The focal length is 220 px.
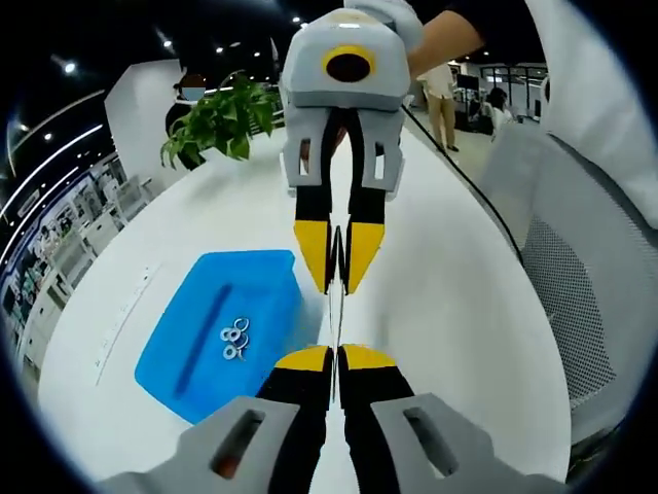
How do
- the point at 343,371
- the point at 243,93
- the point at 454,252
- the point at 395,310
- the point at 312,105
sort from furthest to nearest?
the point at 243,93
the point at 454,252
the point at 395,310
the point at 312,105
the point at 343,371

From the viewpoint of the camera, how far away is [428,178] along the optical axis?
1.285ft

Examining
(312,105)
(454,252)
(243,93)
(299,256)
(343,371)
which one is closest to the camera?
(343,371)

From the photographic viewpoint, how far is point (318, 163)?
12.7 centimetres

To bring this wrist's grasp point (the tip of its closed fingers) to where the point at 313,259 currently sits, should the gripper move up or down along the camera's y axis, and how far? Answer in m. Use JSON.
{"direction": "up", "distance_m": 0.051}

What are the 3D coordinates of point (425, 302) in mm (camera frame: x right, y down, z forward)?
(87, 51, 189)

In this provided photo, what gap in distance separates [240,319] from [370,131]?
0.672 feet

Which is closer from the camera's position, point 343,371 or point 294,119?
point 343,371

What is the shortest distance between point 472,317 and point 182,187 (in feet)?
3.34

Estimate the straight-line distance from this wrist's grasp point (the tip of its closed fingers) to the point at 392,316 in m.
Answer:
0.09

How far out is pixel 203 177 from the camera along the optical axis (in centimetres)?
76.8

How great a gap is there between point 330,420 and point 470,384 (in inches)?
4.33

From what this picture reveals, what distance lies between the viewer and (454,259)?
0.726 ft

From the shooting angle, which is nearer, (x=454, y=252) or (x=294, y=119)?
(x=294, y=119)

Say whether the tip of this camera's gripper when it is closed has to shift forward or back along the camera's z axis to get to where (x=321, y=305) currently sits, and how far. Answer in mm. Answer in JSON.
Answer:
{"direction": "forward", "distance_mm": 92}

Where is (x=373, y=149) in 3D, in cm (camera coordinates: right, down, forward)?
(2.6, -6.3, 12.7)

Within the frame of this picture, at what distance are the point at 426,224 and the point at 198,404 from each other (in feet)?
1.10

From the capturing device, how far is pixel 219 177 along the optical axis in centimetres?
68.4

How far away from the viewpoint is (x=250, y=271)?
0.22m

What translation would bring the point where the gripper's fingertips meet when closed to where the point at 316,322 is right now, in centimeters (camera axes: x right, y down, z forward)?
(-2.0, 1.1, 7.7)

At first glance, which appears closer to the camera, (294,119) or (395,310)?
(294,119)

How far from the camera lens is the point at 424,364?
0.469 ft

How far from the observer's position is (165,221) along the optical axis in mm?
480

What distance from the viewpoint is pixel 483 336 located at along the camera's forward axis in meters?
0.15

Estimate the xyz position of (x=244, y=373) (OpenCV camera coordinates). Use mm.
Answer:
(-78, 109, 155)

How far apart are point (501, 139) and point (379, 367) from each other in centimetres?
39.6

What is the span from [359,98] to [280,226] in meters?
0.25
